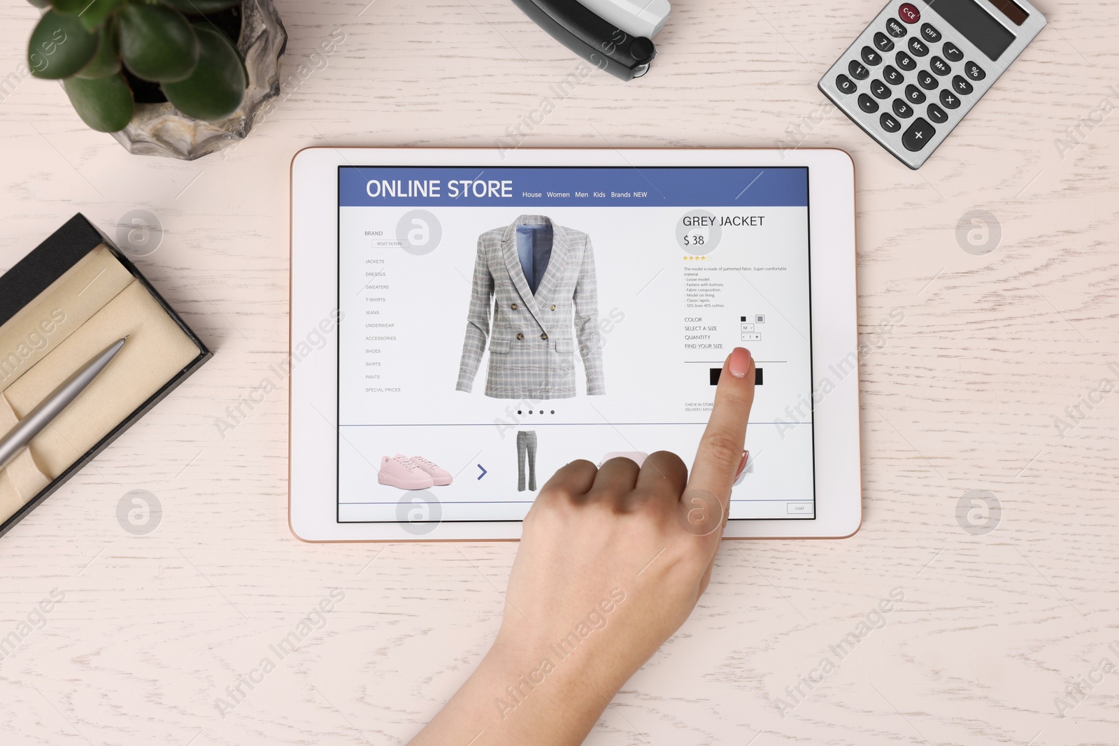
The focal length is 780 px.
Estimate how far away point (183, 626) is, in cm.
33.5
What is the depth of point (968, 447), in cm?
34.7
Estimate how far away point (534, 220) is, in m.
0.340
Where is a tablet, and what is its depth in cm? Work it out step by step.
Pixel: (564, 331)
Opposite edges: (291, 349), (855, 313)
Size in the image = √((855 - 291)² + (349 - 313)²) = 565 px
Actual size ≈ 24.4 cm
Depth = focal length × actual size / size in the image = 780 × 24.4 / 565 = 33.7 cm
